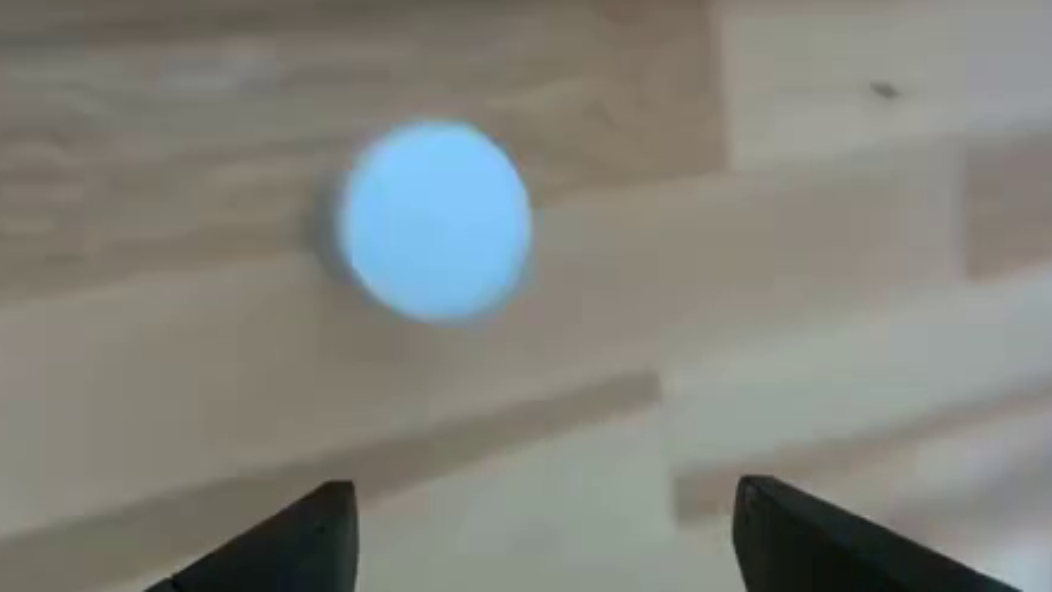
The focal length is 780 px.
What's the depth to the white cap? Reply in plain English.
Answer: The white cap sits about 106 mm away.
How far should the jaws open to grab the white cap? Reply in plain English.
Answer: My estimate is 28 mm.
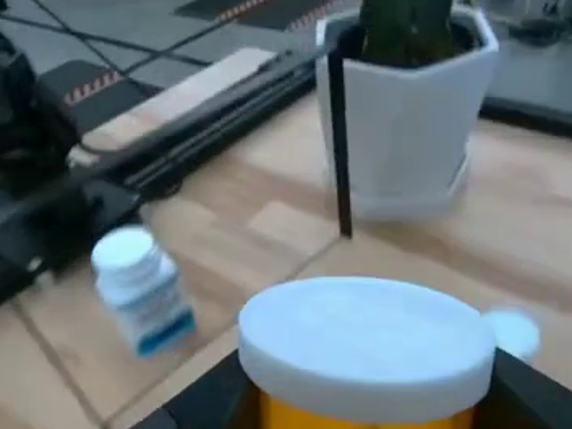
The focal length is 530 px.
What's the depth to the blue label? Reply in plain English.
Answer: The blue label sits about 375 mm away.
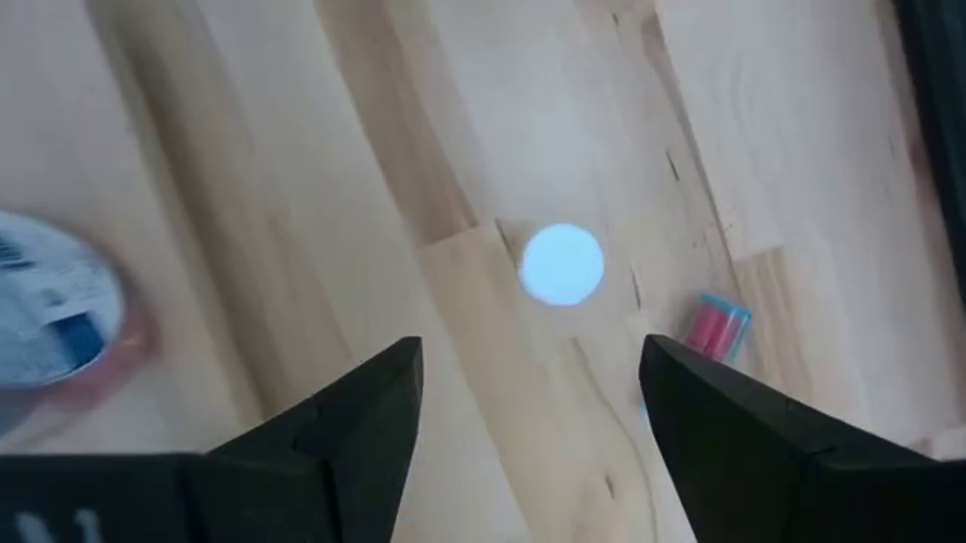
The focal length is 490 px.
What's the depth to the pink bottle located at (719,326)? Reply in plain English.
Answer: The pink bottle located at (719,326) sits about 213 mm away.
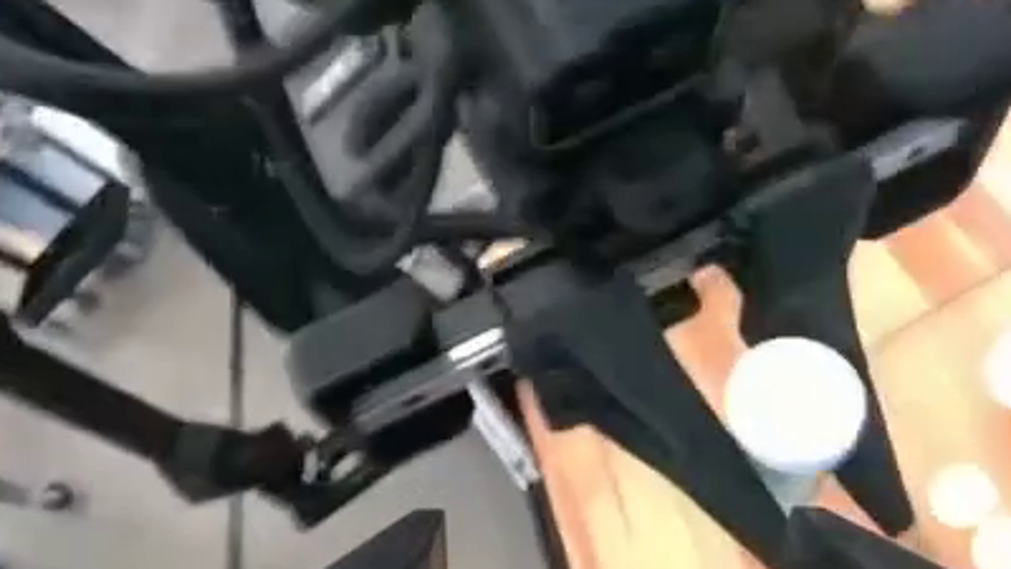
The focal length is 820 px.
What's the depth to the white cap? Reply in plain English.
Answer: The white cap sits about 157 mm away.
